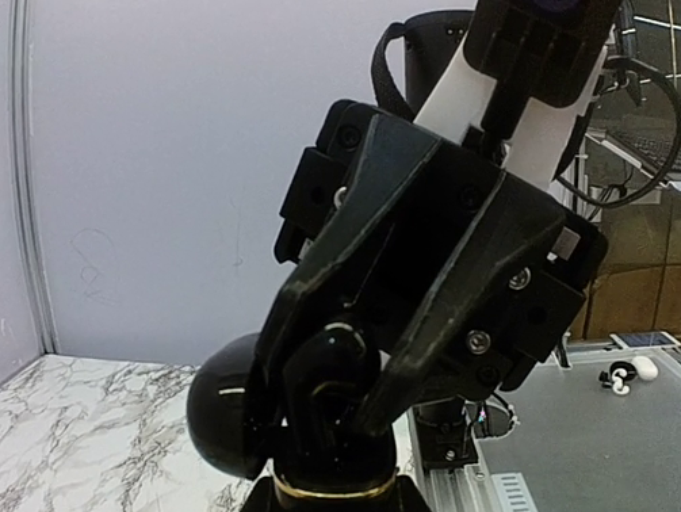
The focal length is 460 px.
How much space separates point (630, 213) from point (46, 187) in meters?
2.78

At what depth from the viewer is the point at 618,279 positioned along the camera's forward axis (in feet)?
7.95

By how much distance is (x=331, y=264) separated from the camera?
75mm

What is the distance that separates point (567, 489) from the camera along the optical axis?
0.43 m

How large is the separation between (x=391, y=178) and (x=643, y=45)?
2.99 m

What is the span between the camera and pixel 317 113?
71.7cm

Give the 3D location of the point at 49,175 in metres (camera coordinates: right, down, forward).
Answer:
(-0.569, -0.159, 0.762)

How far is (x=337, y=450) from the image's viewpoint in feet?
0.24

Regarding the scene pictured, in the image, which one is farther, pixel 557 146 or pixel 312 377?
pixel 557 146

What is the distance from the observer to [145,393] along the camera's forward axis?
0.66 m

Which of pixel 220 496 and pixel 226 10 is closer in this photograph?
pixel 220 496

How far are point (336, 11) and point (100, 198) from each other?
536mm

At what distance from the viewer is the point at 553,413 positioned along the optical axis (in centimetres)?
58.5

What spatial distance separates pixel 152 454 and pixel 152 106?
1.855 ft

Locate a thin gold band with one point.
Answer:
[322, 495]

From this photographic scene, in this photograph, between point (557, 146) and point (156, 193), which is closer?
point (557, 146)

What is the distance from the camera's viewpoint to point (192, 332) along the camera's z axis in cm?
81.5

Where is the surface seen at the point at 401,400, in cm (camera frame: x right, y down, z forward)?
(0.9, 2.1, 6.5)
